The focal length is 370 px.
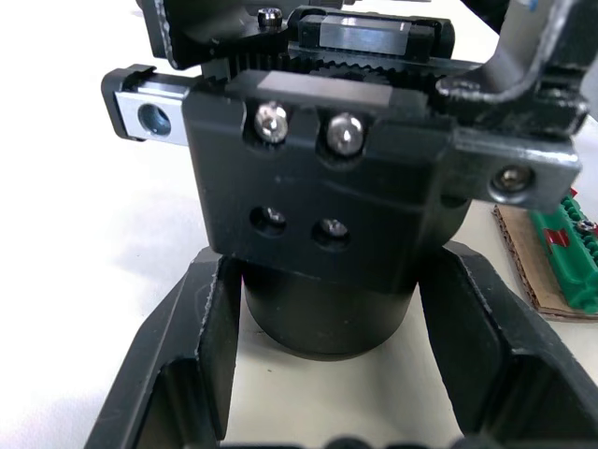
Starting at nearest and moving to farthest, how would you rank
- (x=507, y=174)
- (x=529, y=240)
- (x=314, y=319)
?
1. (x=507, y=174)
2. (x=314, y=319)
3. (x=529, y=240)

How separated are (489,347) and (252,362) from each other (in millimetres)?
53

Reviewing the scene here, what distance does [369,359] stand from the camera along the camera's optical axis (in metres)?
0.093

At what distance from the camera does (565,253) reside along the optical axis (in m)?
0.112

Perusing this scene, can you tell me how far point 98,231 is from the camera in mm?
109

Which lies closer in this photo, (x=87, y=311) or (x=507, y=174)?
(x=507, y=174)

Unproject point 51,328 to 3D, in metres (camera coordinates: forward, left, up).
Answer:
(0.088, 0.060, -0.026)

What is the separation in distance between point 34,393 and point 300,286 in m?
0.061

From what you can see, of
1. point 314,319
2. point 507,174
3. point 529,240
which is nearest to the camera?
point 507,174

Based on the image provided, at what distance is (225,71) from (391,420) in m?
0.081

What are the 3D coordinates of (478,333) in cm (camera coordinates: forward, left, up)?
(6.3, -3.0, -1.9)

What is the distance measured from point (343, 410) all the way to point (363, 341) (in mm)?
16

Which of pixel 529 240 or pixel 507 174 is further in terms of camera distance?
pixel 529 240

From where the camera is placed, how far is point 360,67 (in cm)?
7.2

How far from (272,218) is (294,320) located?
0.029m

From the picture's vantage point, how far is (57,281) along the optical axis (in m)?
0.097

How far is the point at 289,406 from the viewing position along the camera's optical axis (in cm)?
8.2

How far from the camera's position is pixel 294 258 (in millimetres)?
62

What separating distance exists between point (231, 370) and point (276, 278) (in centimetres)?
2.0

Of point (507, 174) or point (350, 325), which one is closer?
point (507, 174)

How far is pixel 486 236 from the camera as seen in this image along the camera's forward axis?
0.424ft

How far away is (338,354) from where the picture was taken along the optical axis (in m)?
0.088

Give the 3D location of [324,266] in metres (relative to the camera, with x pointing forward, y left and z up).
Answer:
(0.062, -0.004, -0.008)
